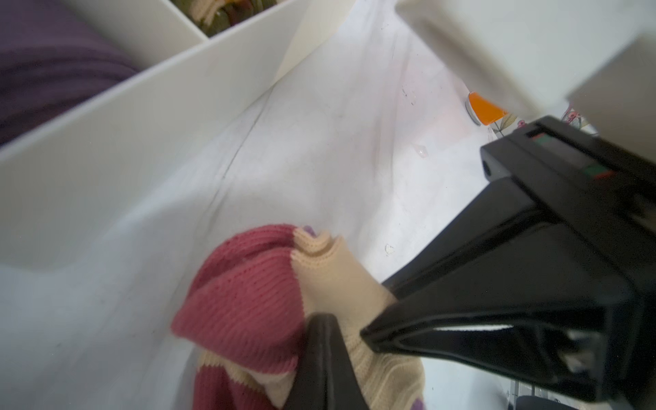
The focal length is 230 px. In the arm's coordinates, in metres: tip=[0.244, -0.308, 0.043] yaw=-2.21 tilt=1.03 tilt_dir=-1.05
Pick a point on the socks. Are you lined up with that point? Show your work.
Socks: pixel (248, 301)
Where the gripper would land if it went straight down: (285, 329)
Error right in the picture ≈ -0.037 m
Error up in the picture ≈ 0.009 m
Picture right, in the arm's axes = (cos(yaw), sin(yaw)) = (cos(-2.21), sin(-2.21)) = (-0.597, -0.803)
Picture up, in the arm's axes = (-sin(yaw), cos(yaw)) = (0.803, -0.597)
Move = error right · picture right + error up · picture up = -0.037 · (-0.597, -0.803) + 0.009 · (0.803, -0.597) = (0.029, 0.024) m
Goal = tip + move = (0.244, -0.308) + (0.029, 0.024) = (0.273, -0.284) m
Distance to move = √(0.029² + 0.024²) = 0.038 m
Lined up (within 0.02 m)? 0.038 ≥ 0.02, so no
